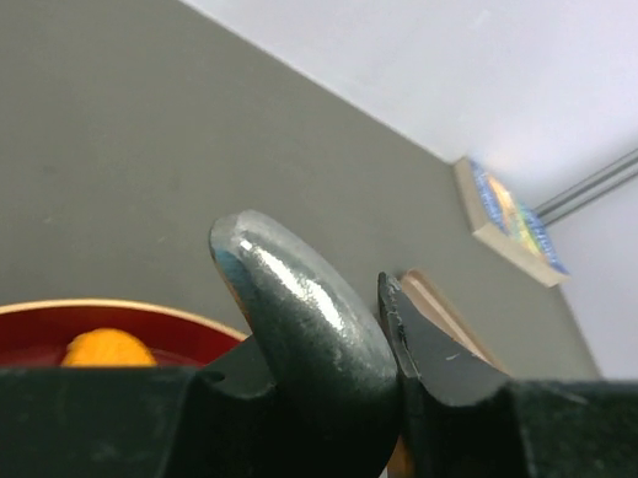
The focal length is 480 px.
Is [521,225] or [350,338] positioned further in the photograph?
[521,225]

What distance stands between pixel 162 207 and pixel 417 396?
255 millimetres

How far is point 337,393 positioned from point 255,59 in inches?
17.28

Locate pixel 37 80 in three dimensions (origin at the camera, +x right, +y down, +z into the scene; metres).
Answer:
(-0.161, -0.091, 0.281)

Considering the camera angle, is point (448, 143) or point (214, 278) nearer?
point (214, 278)

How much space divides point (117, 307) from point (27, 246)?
5.7 cm

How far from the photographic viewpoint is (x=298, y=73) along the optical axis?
502 millimetres

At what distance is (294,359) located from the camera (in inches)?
2.53

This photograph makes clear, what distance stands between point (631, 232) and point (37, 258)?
0.785 metres

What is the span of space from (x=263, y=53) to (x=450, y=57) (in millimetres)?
208

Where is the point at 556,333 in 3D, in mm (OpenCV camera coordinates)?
(318, 127, 626)

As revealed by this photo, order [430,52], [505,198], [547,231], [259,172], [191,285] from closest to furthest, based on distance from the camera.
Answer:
[191,285], [259,172], [430,52], [505,198], [547,231]

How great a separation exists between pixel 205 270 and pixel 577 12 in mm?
477

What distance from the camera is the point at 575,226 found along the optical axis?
784mm

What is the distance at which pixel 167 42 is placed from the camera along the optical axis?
0.380 m

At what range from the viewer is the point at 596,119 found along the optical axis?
25.39 inches

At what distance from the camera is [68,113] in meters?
0.283

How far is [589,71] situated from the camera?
0.567 meters

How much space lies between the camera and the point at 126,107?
0.316 metres

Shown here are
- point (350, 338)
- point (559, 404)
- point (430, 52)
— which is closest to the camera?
point (559, 404)

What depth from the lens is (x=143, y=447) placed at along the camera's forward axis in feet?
0.109

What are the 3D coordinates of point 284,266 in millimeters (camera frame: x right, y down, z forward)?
(-4, 4, 64)

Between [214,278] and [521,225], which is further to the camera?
[521,225]
